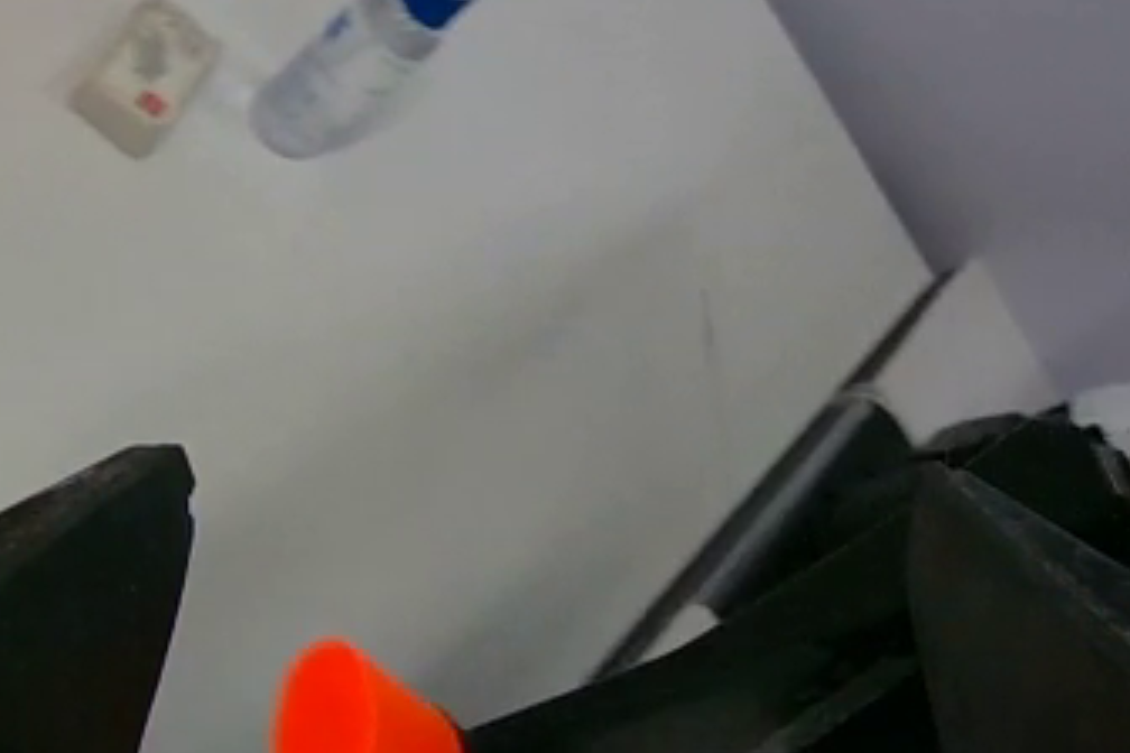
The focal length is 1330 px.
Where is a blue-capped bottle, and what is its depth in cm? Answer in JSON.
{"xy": [348, 82], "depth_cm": 46.4}
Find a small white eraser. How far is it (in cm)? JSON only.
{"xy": [139, 89], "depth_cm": 44.4}
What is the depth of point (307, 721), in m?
0.190
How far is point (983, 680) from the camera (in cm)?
12.0
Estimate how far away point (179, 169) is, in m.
0.463
